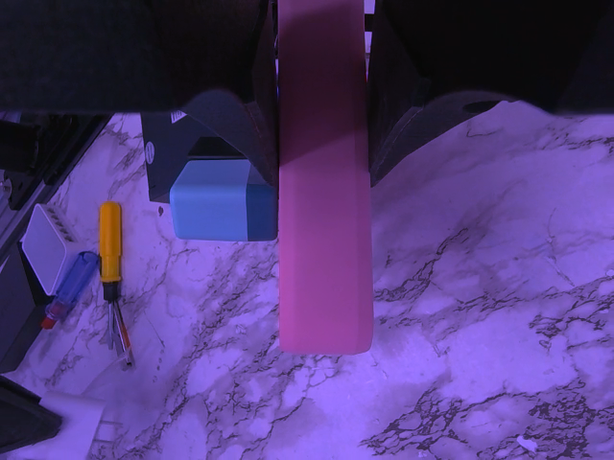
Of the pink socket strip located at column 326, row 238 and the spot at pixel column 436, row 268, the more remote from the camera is the spot at pixel column 436, row 268.
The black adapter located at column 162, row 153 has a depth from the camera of 31cm.
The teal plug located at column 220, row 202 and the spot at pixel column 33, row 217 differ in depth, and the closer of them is the teal plug located at column 220, row 202.
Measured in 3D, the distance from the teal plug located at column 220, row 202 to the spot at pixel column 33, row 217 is 43cm.
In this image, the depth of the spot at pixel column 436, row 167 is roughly 21cm.
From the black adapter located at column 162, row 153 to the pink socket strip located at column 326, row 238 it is 24cm.
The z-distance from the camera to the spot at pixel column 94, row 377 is 40cm.
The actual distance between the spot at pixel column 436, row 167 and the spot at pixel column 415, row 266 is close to 6cm.
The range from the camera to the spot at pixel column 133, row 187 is 38cm.
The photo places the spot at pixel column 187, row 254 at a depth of 33cm.
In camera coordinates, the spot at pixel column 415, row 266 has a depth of 22cm.
